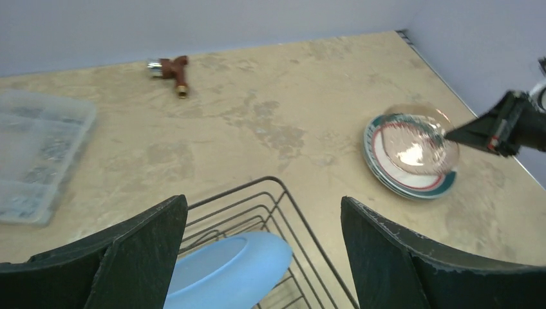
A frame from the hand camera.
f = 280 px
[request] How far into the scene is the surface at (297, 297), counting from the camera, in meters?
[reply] That's 0.406 m.
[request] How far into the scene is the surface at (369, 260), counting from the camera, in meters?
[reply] That's 0.102 m.
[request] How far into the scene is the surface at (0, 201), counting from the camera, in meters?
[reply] That's 0.361 m.
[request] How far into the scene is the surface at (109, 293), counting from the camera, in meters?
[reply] That's 0.078 m.
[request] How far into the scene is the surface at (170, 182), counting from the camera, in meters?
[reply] That's 0.460 m.
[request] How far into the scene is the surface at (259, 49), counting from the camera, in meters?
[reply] That's 0.686 m.
